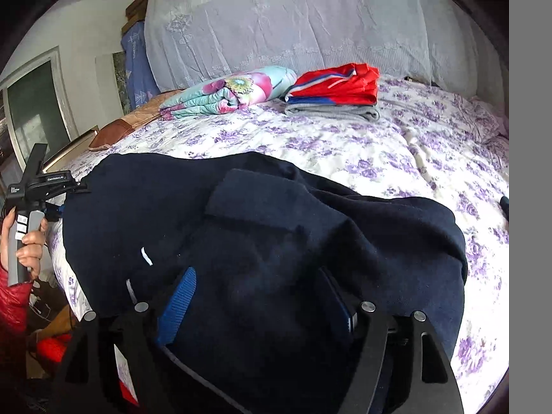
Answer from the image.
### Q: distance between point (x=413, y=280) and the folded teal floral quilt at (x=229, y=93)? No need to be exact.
58 cm

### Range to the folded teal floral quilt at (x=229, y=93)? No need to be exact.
48 cm

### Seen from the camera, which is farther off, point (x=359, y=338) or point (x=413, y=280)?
point (x=413, y=280)

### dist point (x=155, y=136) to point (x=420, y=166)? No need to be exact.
63 cm

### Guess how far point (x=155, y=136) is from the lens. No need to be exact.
48 cm

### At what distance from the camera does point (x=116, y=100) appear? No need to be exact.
119 cm

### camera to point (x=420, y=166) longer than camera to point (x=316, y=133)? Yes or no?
no

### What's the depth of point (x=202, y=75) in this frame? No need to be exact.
85 cm

